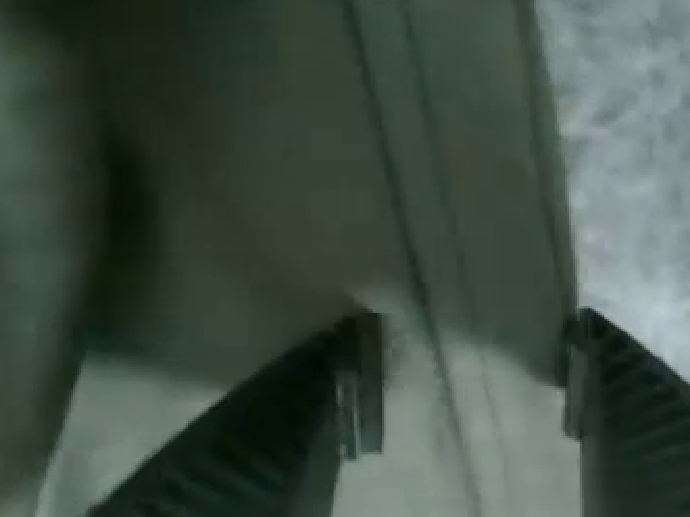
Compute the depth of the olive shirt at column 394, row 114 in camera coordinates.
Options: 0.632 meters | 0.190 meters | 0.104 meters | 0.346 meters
0.104 meters
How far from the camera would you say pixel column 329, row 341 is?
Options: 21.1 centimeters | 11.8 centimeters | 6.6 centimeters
11.8 centimeters
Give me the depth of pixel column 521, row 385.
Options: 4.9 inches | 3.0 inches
4.9 inches
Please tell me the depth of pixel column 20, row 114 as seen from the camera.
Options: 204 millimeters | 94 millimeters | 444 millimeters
94 millimeters
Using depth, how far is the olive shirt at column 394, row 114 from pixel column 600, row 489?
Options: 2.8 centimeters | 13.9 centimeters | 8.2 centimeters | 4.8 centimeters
4.8 centimeters
